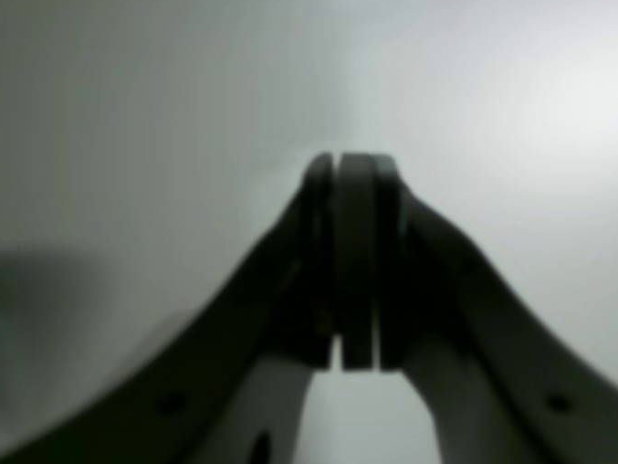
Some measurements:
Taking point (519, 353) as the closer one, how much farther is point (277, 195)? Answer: Point (277, 195) is 10cm farther back.
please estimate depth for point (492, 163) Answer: Looks like 19cm.
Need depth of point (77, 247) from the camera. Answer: 16cm from the camera.
